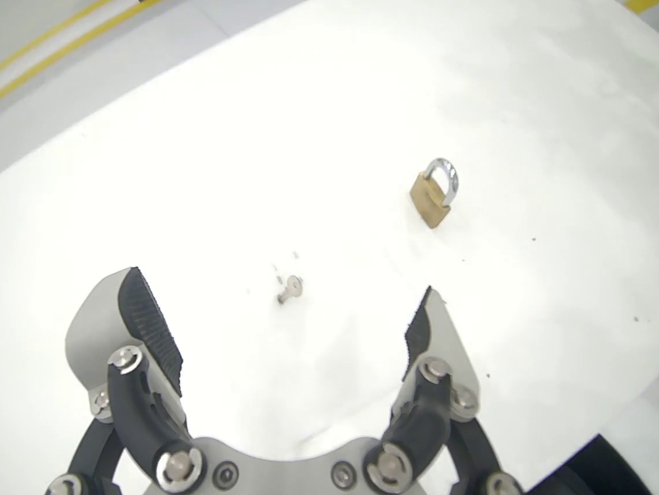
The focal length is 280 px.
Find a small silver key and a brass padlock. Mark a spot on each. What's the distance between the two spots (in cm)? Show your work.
Small silver key: at (292, 284), depth ~ 25.8 cm
Brass padlock: at (431, 203), depth ~ 24.6 cm
Difference in the image plane ~ 14.5 cm
Depth difference = 25.8 - 24.6 = 1.2 cm
Distance = sqrt(difference in the image plane**2 + depth difference**2) = sqrt(14.5**2 + 1.2**2) = 14.5 cm
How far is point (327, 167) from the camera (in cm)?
29.5
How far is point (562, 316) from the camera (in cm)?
23.3
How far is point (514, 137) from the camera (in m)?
0.286
